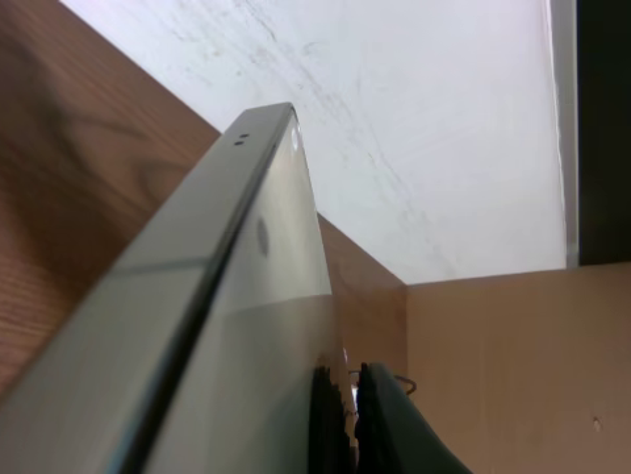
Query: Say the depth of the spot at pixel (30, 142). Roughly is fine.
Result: The depth is 32 cm.
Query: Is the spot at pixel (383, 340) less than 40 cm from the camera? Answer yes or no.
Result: No.
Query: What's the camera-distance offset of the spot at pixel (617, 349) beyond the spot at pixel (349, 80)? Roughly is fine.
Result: The gap is 40 cm.
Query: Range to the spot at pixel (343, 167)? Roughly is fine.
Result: I'd estimate 59 cm.
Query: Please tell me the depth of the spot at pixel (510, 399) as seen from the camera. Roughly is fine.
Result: Looks like 89 cm.
